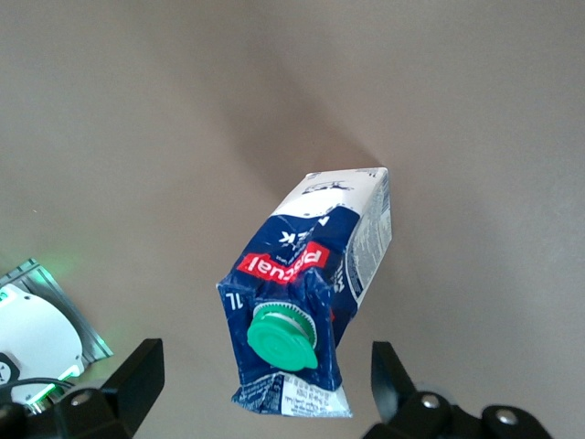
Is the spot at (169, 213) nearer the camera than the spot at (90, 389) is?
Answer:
no
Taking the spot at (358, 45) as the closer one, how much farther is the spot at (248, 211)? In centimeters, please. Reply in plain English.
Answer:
I'd say 9.5 centimetres.
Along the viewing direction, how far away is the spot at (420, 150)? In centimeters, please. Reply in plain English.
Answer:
Around 28.8 centimetres.
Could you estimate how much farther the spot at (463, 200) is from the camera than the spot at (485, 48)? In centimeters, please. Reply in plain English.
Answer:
Roughly 4.8 centimetres farther from the camera.
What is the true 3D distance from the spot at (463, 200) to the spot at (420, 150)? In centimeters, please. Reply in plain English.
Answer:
That's roughly 5.6 centimetres.
